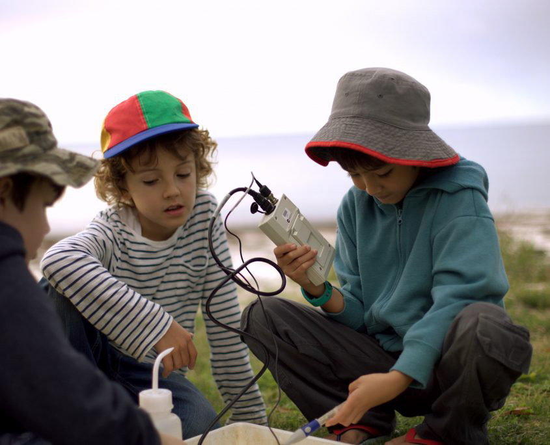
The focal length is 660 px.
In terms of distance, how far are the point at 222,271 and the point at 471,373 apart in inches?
36.9

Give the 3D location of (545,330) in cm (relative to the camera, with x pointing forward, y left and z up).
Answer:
(271, -112, -44)

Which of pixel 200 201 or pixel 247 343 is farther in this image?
pixel 200 201

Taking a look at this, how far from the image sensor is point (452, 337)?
4.69ft

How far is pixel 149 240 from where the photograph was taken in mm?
2006

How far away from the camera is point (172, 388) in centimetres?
184

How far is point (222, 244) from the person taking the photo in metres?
2.15

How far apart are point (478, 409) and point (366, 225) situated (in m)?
0.59

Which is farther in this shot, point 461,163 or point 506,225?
point 506,225

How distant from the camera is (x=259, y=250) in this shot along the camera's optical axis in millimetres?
4953

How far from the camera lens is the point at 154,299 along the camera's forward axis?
6.61 feet

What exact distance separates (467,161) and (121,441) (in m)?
1.10

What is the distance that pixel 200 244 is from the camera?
2115mm

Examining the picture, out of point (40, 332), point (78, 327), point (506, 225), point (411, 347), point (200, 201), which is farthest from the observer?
point (506, 225)

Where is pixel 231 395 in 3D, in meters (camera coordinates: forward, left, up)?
(2.10, 0.14, -0.55)

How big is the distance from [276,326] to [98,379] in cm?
78

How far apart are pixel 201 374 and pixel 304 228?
1129 mm

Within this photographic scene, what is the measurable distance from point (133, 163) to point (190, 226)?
30 cm

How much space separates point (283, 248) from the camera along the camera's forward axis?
1642mm

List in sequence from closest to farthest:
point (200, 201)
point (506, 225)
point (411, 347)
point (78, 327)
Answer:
1. point (411, 347)
2. point (78, 327)
3. point (200, 201)
4. point (506, 225)

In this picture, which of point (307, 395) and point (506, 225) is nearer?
point (307, 395)

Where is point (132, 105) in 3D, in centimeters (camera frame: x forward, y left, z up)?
(193, 42, 34)

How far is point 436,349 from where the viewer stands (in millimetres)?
1436
